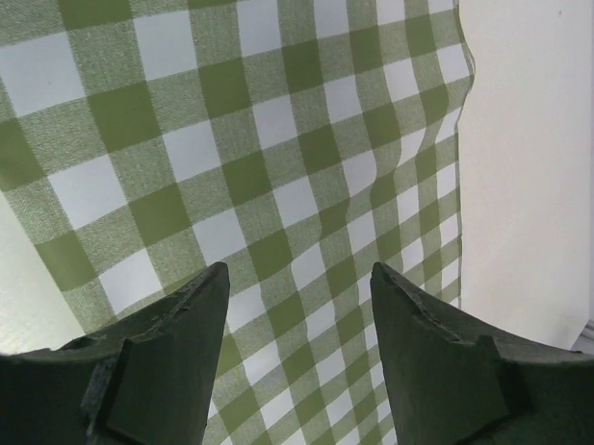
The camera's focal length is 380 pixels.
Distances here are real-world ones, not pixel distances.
The distance separating the spot at x=64, y=275 and the spot at x=280, y=346 is roughly 13.9 cm.
The camera sees the spot at x=400, y=36 at a depth of 24.6 cm.
Relative to the camera, the spot at x=84, y=138 sits at a depth of 15.7 cm.
The distance separating the spot at x=84, y=138 and the spot at x=209, y=113 is roughly 5.6 cm.
The spot at x=64, y=275 appears at a camera distance of 16.5 cm.
For the spot at x=271, y=251 versus the spot at x=209, y=113, the deeper object is the spot at x=271, y=251.
As for the spot at x=280, y=346 and the spot at x=476, y=255, the farther away is the spot at x=476, y=255.
